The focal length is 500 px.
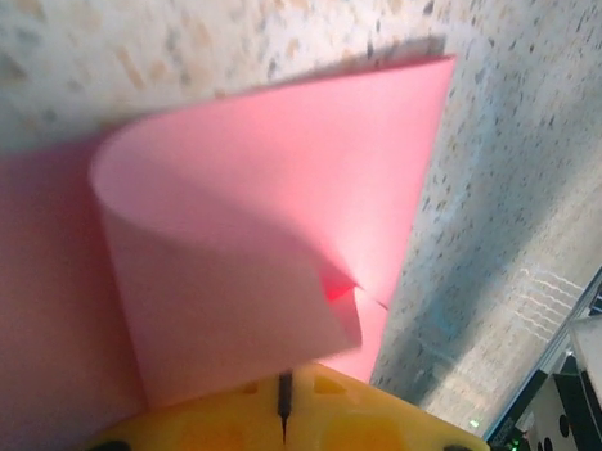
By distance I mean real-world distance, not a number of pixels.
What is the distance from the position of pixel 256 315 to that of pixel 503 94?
8.9 centimetres

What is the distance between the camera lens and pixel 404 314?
0.455 ft

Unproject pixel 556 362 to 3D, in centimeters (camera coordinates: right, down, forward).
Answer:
(29.4, 15.8, 59.4)

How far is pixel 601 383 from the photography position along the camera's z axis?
0.104 m

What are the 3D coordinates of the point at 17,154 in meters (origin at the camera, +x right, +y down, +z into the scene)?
(-0.025, -0.006, 0.043)

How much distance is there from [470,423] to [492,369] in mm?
49

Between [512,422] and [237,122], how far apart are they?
48.3 cm

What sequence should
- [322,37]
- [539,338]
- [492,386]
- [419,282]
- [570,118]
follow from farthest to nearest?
[539,338] → [492,386] → [570,118] → [419,282] → [322,37]

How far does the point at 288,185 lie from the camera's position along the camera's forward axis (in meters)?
0.070

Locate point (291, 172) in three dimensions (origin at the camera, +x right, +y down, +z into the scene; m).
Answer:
(-0.001, -0.007, 0.069)

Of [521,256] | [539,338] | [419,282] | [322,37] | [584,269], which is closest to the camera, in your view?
[322,37]

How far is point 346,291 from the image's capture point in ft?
0.314

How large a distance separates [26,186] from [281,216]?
35 millimetres

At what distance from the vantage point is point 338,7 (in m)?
0.066

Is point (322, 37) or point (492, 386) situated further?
point (492, 386)

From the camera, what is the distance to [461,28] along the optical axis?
0.308ft

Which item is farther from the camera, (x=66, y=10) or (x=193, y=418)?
(x=193, y=418)

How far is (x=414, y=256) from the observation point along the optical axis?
0.413ft

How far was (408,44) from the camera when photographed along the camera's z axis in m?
0.083

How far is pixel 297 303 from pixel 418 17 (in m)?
0.051

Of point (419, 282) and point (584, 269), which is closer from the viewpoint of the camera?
point (419, 282)

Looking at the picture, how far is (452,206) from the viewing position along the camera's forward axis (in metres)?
0.130
